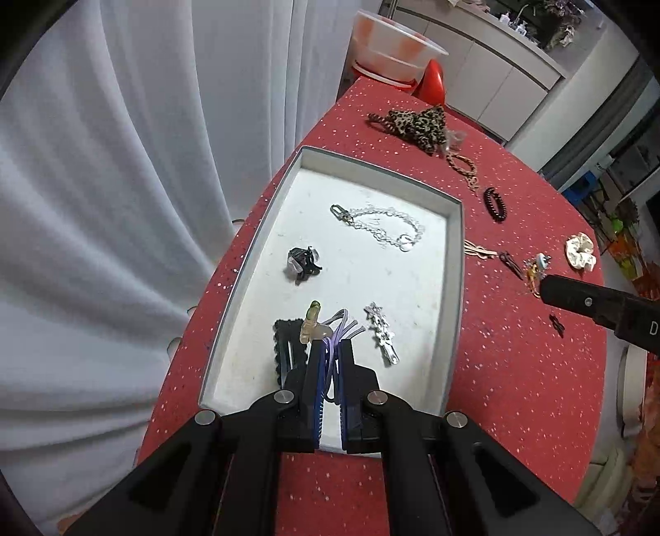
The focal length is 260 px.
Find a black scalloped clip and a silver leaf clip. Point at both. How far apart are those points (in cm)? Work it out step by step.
Black scalloped clip: at (285, 346), depth ≈ 21.9 cm
Silver leaf clip: at (382, 338), depth ≈ 23.8 cm
Difference across the image ≈ 9.0 cm
Depth difference = 23.8 − 21.9 = 1.9 cm
Straight-line distance = √(difference across the image² + depth difference²) = √(9.0² + 1.9²) = 9.2 cm
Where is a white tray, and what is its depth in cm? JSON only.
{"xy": [454, 264], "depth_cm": 26.2}
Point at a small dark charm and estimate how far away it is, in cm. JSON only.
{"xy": [303, 264], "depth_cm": 23.3}
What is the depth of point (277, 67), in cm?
40.7
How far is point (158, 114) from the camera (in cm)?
24.9
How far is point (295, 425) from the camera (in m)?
0.07
